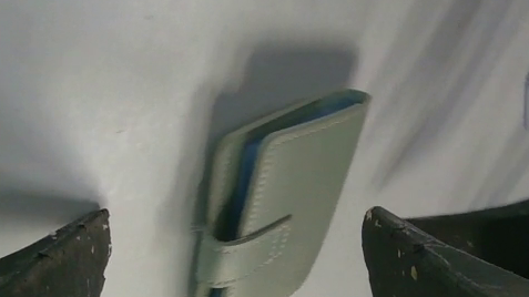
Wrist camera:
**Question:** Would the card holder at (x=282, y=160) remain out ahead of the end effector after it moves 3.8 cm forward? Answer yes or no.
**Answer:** no

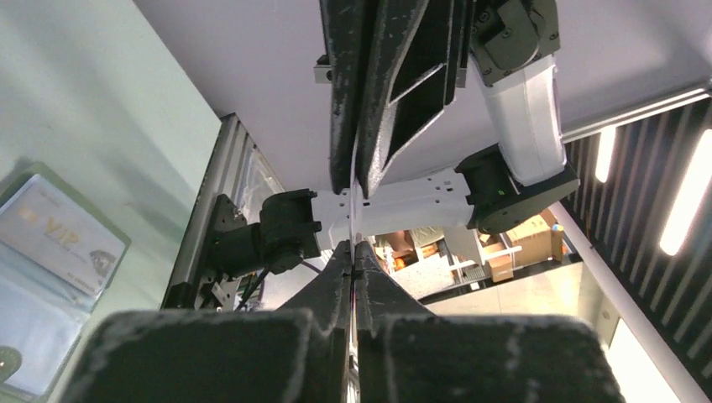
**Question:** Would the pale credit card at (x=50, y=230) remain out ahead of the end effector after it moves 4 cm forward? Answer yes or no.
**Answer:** yes

